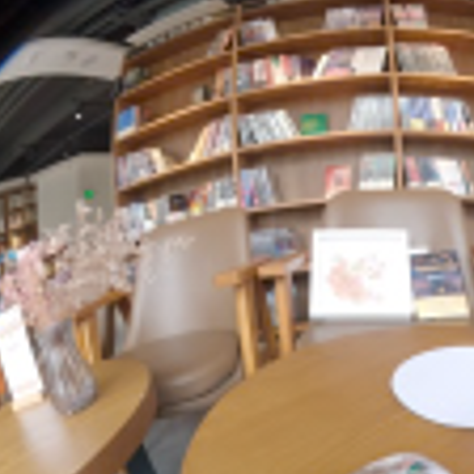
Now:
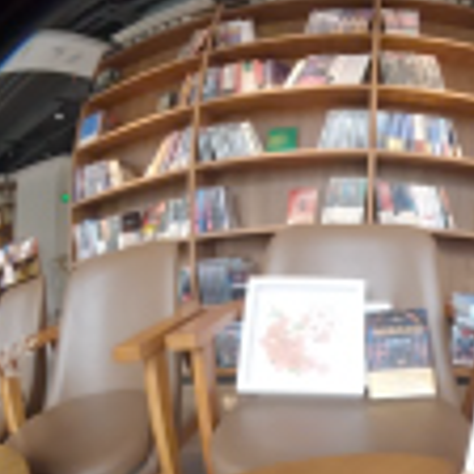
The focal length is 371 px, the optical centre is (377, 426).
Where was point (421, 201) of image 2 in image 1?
[444, 172]
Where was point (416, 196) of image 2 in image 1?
[440, 169]
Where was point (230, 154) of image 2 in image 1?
[270, 138]
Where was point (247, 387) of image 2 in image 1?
[319, 312]
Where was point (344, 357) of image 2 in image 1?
[395, 289]
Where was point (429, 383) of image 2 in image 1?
[463, 306]
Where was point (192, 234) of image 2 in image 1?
[240, 209]
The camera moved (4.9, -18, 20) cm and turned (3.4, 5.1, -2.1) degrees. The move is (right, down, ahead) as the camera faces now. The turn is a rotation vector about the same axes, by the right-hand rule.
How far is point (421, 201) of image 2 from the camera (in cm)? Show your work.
In image 1: (444, 172)
Lens distortion: too large to triangulate
Depth ≈ 154.4 cm
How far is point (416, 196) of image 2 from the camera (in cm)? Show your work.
In image 1: (440, 169)
Lens distortion: too large to triangulate
Depth ≈ 153.2 cm
